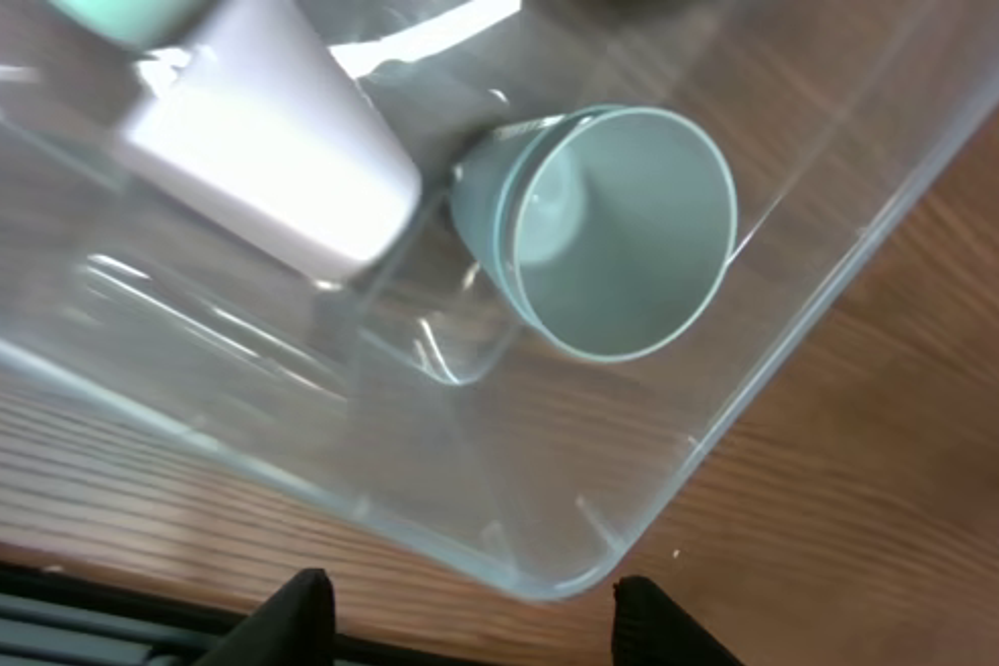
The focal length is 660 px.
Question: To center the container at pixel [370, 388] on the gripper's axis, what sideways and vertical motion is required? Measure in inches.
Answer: It's 2.1 inches to the left and 3.0 inches down in the gripper's frame.

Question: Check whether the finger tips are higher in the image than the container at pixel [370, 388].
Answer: No.

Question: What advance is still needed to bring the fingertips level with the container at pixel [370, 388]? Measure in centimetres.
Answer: 20.9 centimetres in the pointing direction.

